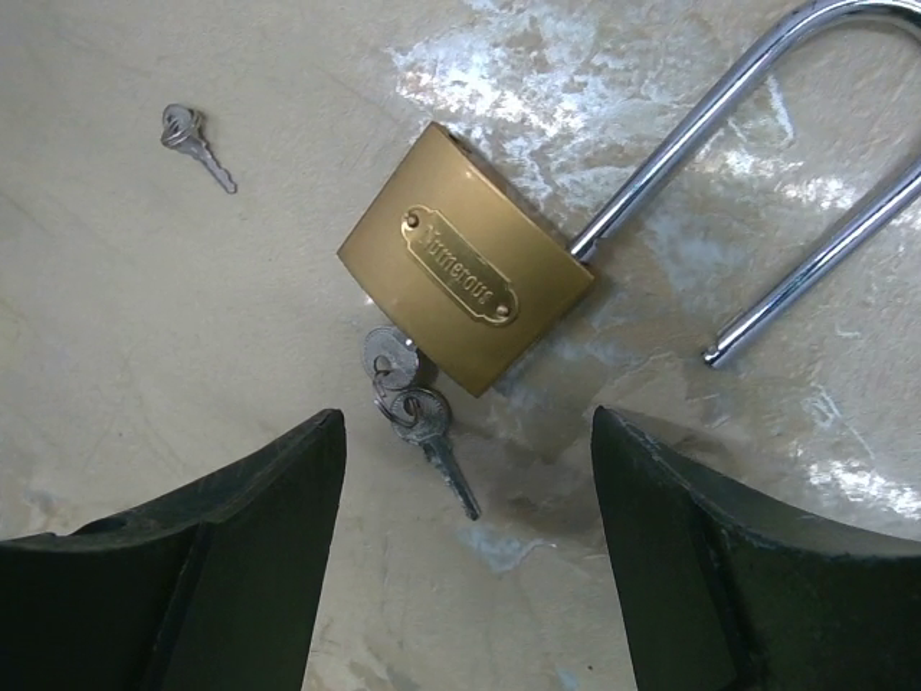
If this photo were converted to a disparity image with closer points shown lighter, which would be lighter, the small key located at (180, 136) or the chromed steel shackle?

the chromed steel shackle

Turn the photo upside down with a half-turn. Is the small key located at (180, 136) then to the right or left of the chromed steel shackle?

right

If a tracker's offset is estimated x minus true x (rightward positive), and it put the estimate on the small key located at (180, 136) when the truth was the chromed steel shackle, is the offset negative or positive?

negative

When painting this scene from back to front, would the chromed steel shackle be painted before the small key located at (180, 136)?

no

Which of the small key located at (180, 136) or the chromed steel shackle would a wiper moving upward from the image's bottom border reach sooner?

the chromed steel shackle

